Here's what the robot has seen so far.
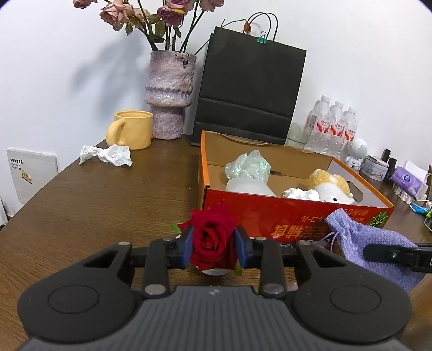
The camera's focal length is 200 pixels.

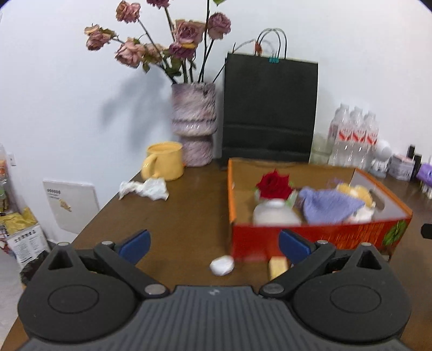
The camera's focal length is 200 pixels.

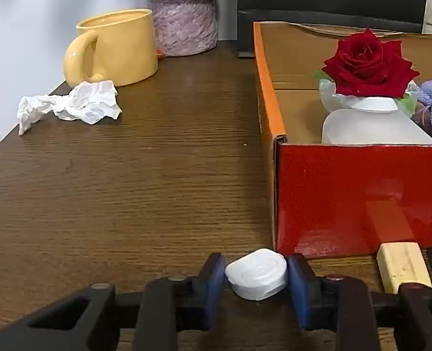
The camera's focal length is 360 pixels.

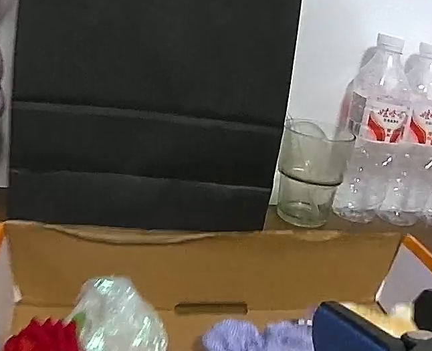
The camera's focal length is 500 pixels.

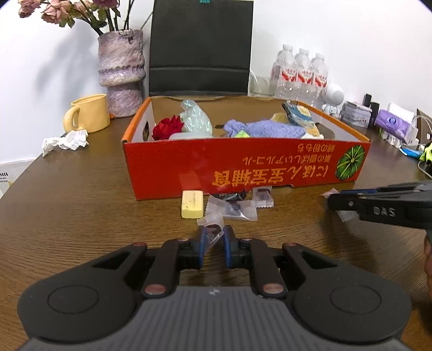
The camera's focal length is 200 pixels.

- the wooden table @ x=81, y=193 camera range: 22 centimeters
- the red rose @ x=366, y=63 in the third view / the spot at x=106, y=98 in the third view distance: 24 centimeters
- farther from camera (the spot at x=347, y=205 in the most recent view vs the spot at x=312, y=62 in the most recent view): The spot at x=312, y=62 in the most recent view
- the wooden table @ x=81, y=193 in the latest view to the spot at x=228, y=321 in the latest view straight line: 25 centimeters
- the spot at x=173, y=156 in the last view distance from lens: 19 centimeters
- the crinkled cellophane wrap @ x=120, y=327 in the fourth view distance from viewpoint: 28 centimeters
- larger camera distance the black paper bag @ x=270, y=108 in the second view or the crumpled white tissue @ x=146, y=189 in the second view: The black paper bag
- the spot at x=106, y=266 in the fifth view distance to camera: 7 centimeters
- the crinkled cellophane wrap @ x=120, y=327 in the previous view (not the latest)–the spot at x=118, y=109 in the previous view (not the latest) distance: 23 centimeters
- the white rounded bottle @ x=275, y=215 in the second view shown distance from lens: 30 centimeters
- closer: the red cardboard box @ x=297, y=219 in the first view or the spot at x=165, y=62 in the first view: The red cardboard box @ x=297, y=219 in the first view
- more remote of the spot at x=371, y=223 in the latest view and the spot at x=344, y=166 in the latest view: The spot at x=344, y=166 in the latest view
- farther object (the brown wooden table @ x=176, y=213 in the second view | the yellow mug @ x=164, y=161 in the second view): The yellow mug
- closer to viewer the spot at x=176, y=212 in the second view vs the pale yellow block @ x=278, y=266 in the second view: The pale yellow block @ x=278, y=266 in the second view
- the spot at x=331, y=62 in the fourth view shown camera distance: 58 centimeters
